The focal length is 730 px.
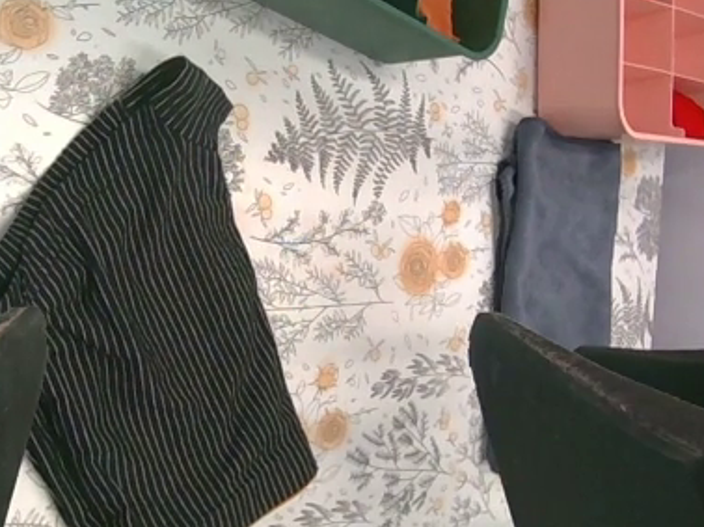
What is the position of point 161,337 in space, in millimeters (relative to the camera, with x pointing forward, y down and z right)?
(413, 43, -110)

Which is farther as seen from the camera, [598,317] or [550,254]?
[598,317]

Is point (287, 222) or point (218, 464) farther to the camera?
point (287, 222)

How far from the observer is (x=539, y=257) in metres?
0.652

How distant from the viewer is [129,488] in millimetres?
404

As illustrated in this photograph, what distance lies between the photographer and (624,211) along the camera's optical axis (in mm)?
771

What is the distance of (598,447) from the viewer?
100 millimetres

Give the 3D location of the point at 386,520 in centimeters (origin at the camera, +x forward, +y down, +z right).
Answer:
(56.7, 19.5, 2.5)

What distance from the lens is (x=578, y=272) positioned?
696 millimetres

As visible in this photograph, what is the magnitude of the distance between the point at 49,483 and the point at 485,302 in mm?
380

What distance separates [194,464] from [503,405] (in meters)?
0.332

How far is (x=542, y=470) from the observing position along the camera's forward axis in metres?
0.119

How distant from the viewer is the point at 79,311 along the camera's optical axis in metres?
0.374

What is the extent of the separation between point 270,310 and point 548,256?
291 mm

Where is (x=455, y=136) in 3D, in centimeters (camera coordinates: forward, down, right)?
(59.4, -10.1, 8.1)

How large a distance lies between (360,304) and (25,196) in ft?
0.828

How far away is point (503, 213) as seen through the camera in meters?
0.627

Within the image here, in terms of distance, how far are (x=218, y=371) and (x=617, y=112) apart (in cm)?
37.6

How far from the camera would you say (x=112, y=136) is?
38.4cm

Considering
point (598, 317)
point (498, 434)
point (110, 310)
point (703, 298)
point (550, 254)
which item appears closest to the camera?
point (498, 434)

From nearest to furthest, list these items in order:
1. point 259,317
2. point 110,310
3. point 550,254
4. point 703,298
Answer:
point 110,310 → point 259,317 → point 550,254 → point 703,298

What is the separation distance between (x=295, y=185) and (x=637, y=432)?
1.348 ft
